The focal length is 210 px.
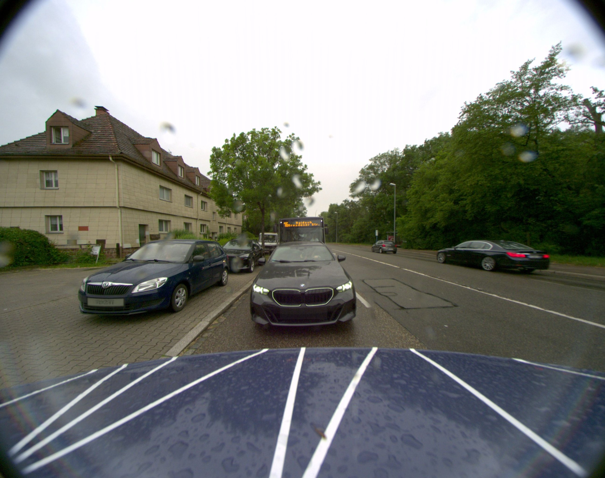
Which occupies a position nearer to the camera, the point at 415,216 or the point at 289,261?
the point at 289,261

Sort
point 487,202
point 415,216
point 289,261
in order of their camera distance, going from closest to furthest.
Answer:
point 289,261, point 487,202, point 415,216

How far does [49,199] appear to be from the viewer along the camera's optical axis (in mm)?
12588

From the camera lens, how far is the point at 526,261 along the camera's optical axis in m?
8.24

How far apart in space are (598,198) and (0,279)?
94.9 ft

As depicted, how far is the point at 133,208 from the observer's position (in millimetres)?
13692

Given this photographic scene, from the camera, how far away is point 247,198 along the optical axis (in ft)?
41.6

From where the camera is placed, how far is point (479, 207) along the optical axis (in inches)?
701

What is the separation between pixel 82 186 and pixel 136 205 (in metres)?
2.66

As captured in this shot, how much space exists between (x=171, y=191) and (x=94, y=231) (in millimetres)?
6316

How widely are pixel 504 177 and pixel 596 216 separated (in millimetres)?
5242

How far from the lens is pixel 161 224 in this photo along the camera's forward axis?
687 inches

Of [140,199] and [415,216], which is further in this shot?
[415,216]

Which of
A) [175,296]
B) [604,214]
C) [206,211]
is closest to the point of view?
[175,296]

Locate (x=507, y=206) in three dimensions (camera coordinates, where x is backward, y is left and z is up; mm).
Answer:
(-17746, -16996, 2895)

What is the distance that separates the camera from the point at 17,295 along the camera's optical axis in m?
6.06

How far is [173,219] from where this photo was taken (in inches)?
720

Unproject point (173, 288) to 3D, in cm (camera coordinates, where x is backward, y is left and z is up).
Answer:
(-417, 256, -92)

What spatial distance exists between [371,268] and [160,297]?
9.51 meters

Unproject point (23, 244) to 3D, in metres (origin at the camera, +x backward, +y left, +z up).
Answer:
(-10.36, 13.65, -0.18)

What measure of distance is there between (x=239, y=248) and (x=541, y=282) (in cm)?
1239

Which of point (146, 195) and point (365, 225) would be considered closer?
point (146, 195)

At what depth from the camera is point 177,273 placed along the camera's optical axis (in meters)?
4.44
